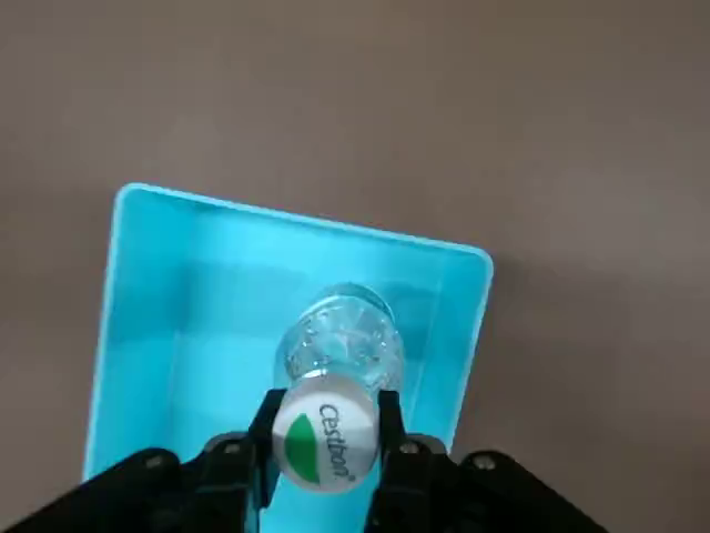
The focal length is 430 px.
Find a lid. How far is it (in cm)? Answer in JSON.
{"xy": [326, 419], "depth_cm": 12.5}
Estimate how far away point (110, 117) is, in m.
0.370
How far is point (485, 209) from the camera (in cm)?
37.5
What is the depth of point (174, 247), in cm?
34.7
